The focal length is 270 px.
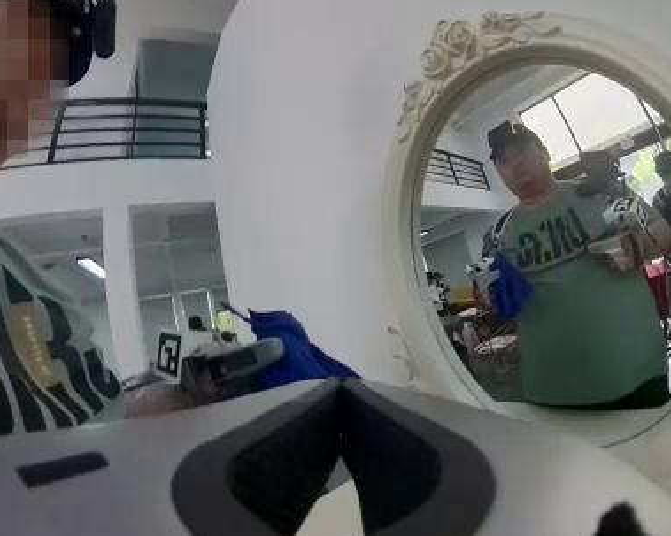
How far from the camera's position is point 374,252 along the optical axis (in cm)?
55.1

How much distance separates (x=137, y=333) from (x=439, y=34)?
2161mm

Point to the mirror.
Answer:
(569, 246)

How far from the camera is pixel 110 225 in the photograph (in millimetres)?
1645

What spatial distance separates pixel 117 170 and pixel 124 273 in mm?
866

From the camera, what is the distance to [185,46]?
2524mm

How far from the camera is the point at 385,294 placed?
0.54 m

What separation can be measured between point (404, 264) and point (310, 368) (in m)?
0.29

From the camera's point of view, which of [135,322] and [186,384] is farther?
[135,322]

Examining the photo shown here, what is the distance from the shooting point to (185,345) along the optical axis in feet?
0.93

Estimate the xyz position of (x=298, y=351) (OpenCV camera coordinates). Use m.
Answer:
(-0.037, 0.082, 0.257)

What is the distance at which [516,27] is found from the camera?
22.3 cm

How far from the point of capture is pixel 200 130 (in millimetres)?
2308

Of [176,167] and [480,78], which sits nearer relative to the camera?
[480,78]

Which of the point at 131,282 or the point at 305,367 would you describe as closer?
the point at 305,367

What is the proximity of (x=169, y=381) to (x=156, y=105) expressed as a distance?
316.7 centimetres

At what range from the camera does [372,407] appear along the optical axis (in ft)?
0.28

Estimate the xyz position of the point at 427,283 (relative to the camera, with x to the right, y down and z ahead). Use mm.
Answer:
(173, 31, 485)
